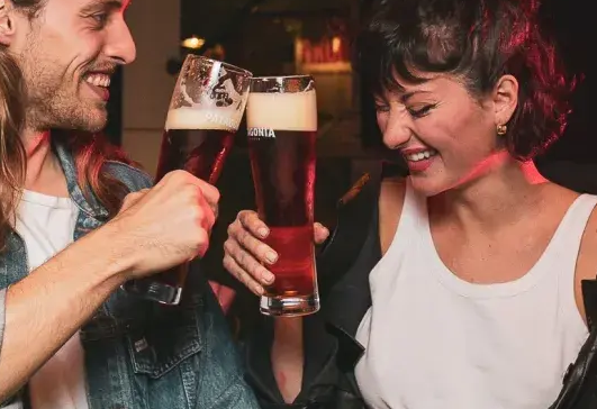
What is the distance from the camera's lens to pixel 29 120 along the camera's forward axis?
187 centimetres

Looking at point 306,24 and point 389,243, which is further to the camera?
point 306,24

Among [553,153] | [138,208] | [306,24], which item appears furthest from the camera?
[306,24]

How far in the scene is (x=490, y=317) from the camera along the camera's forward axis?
2.07 metres

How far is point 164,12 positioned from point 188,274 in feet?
9.04

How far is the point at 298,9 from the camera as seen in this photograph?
4.34 m

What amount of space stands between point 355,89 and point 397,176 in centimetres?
201

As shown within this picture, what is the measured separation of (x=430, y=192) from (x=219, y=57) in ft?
7.94

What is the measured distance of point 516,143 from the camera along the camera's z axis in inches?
84.3

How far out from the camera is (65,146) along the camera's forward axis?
198 cm

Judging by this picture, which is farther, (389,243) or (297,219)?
(389,243)

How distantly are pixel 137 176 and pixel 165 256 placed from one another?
58 centimetres

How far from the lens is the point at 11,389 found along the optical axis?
152 cm

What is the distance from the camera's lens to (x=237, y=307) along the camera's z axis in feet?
14.2

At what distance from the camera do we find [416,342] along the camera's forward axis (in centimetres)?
211

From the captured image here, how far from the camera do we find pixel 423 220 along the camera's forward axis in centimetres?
222

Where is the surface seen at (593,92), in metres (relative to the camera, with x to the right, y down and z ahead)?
(0.84, -0.32, 3.47)

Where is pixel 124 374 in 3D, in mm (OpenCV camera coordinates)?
(-261, 256, 1857)

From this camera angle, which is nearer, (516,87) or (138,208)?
(138,208)

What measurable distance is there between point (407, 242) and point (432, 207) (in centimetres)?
10

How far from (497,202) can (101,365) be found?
2.47 ft

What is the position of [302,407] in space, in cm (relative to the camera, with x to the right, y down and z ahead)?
(1, 34, 206)

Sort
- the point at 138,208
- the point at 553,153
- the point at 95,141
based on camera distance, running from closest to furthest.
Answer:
1. the point at 138,208
2. the point at 95,141
3. the point at 553,153
